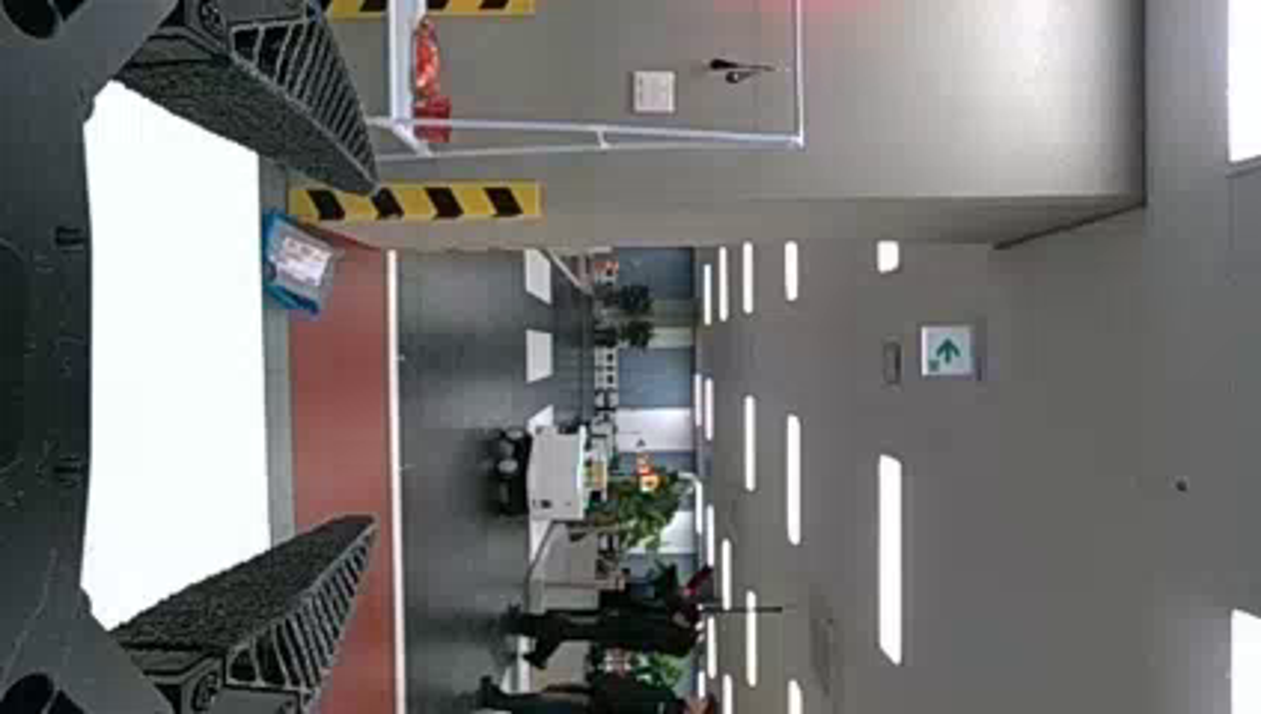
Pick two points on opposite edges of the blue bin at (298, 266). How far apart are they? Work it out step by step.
Actual size ~ 25.3 cm
Opposite edges: (298, 227), (298, 310)
Size in pixels = 310 - 227 = 83 px
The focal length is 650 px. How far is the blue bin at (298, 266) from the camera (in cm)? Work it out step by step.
Depth = focal length * actual size / size in pixels = 650 * 25.3 / 83 = 198.1 cm
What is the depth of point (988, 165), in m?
1.983
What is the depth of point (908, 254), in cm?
372.9
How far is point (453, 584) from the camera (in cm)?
384.0
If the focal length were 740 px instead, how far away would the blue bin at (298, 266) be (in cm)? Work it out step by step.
Depth = focal length * actual size / size in pixels = 740 * 25.3 / 83 = 225.6 cm
